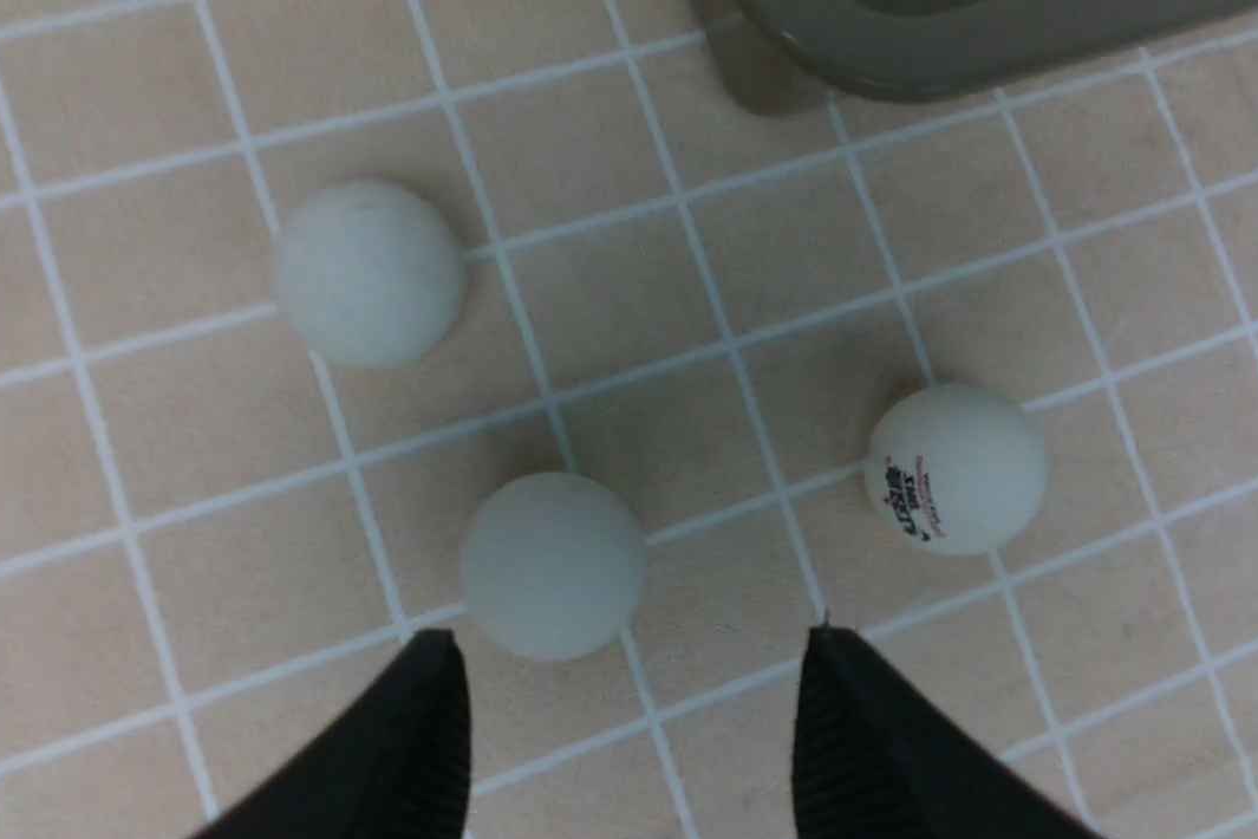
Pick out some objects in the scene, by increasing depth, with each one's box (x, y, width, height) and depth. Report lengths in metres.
1. white ball: [274, 181, 191, 187], 0.213 m
2. white ball: [459, 473, 187, 189], 0.214 m
3. white ball: [862, 385, 188, 170], 0.233 m

